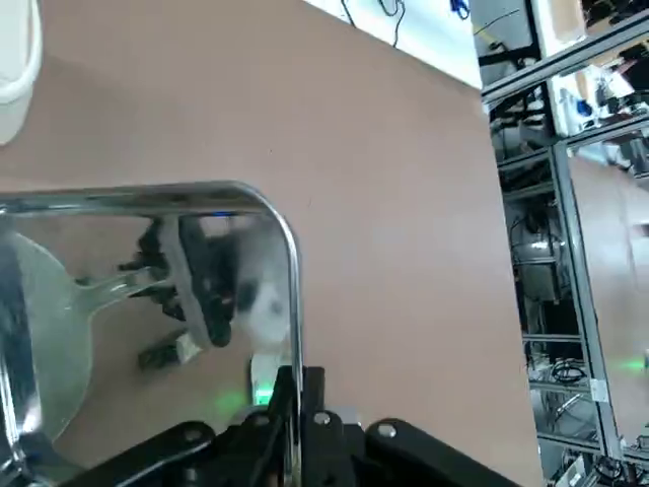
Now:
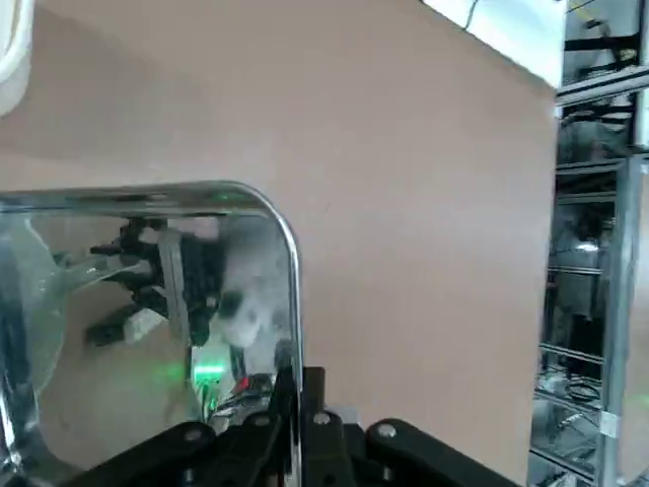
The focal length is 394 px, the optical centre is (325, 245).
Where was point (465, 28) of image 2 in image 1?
[394, 46]
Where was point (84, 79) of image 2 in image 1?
[74, 110]
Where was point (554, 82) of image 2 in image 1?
[477, 85]
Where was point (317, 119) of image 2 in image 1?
[285, 130]
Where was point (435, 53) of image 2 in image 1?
[374, 67]
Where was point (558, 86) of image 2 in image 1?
[481, 88]
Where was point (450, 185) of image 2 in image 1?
[411, 178]
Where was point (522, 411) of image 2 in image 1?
[521, 383]
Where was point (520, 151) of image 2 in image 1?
[463, 145]
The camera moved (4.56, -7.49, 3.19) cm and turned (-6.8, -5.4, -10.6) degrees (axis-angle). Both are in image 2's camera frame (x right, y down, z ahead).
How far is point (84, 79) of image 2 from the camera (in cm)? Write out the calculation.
Match in image 1: (74, 110)
Lens distortion: small
With the camera's turn undone = (74, 110) rotated by (6.8, 5.4, 10.6) degrees = (144, 22)
Disparity in x = 144 − 84 = 60 px
Pixels from centre = 144 − 325 = -181 px
Depth = (focal length × move right − pixels from centre × move ahead) / disparity = (394 × 4.56 − (-181) × 3.19) / 60 = (1796.64 − (-577.39)) / 60 = 2374.03 / 60 = 39.6 cm
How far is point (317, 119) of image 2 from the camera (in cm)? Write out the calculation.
Match in image 1: (285, 130)
Lens distortion: small
With the camera's turn undone = (285, 130) rotated by (6.8, 5.4, 10.6) degrees = (348, 76)
Disparity in y = 76 − 119 = -43 px
Pixels from centre = 76 − 245 = -169 px
Depth = (focal length × move down − pixels from centre × move ahead) / disparity = (394 × (-7.49) − (-169) × 3.19) / (-43) = (-2951.06 − (-539.11)) / (-43) = -2411.95 / (-43) = 56.1 cm
